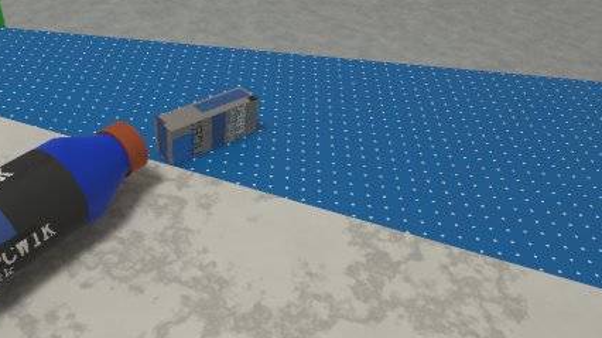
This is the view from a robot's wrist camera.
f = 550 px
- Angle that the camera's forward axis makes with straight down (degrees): 53
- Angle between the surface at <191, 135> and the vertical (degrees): 0
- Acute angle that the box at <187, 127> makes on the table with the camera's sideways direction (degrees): 44
